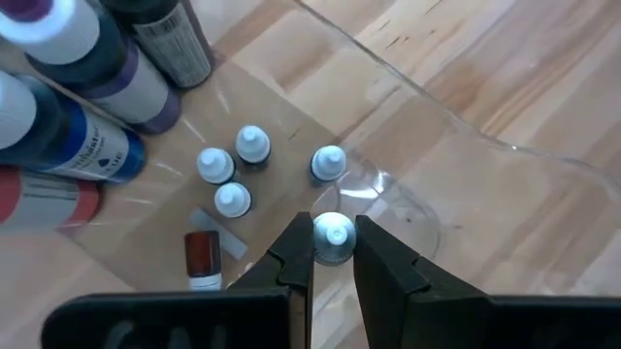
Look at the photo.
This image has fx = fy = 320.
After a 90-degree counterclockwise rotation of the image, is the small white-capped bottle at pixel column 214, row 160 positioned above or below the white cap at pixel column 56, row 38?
Above
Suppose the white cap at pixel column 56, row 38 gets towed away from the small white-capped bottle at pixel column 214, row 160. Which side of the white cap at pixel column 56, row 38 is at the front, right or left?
Left
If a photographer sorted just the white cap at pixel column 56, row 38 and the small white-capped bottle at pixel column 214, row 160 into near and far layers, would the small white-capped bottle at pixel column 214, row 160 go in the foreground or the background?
The background
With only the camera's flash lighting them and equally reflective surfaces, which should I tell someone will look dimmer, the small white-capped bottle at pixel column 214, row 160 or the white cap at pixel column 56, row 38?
The small white-capped bottle
